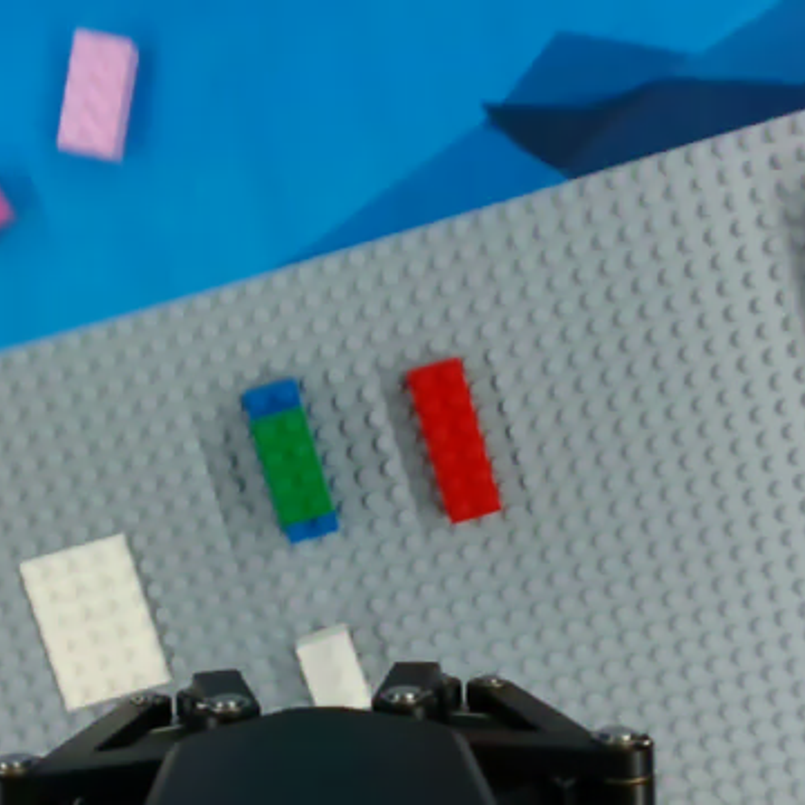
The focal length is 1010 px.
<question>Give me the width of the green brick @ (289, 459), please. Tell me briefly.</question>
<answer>Probably around 0.6 in.</answer>
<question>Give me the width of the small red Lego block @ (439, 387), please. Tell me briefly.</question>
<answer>Probably around 0.6 in.</answer>
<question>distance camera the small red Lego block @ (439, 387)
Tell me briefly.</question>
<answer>Looks like 11.8 in.</answer>
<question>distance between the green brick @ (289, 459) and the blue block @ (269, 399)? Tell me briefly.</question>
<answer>Around 0.8 in.</answer>
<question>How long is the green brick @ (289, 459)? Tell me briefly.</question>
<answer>Around 1.3 in, longest side.</answer>
